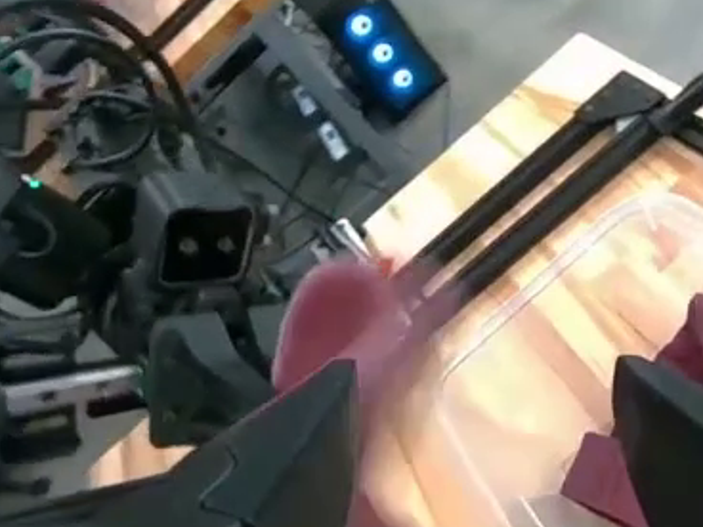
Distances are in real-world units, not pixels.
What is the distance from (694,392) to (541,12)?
2364 mm

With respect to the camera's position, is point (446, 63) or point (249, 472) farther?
point (446, 63)

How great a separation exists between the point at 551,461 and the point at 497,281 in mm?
176

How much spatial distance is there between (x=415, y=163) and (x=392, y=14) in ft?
1.586

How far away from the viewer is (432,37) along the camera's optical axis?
8.257 ft

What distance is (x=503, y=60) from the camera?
7.048ft

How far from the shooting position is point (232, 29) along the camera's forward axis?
4.477 ft

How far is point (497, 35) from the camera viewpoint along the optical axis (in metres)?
2.258

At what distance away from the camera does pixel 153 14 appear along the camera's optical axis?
5.060 feet

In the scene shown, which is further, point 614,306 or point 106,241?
point 614,306

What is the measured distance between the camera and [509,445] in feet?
1.534

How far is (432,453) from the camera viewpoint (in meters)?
0.508

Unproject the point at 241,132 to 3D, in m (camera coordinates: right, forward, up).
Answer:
(-0.417, 2.544, 0.511)

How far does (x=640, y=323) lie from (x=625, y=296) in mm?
28

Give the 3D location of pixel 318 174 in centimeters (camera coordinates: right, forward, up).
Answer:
(-9.7, 202.8, 28.1)

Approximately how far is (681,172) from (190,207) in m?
0.394

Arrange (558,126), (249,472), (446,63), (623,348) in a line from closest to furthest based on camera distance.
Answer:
1. (249,472)
2. (623,348)
3. (558,126)
4. (446,63)

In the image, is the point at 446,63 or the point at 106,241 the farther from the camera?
the point at 446,63

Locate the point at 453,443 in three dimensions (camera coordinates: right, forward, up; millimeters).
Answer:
(85, 501, -149)

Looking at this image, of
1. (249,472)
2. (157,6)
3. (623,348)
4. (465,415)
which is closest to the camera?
(249,472)

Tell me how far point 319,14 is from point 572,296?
5.642ft

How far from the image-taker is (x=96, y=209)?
1.228ft

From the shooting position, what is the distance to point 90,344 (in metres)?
0.357
